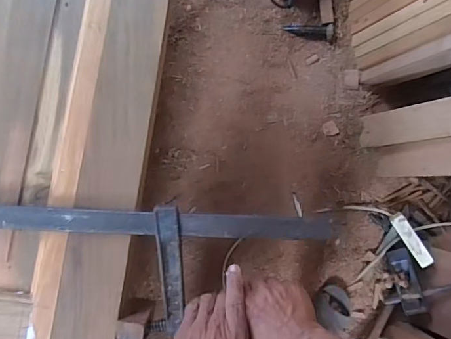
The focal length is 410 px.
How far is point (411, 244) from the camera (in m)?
1.159
